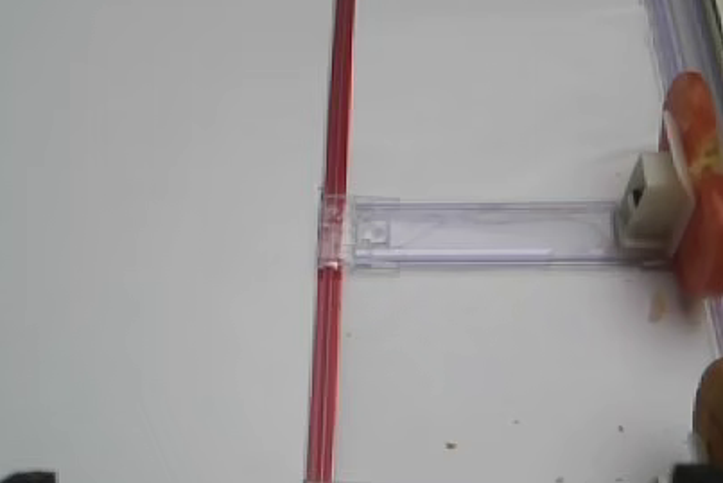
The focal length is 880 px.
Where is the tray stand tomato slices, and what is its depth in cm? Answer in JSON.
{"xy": [702, 207], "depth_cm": 32.8}
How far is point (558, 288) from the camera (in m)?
0.378
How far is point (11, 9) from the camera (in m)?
0.481
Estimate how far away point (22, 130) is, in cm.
43.6
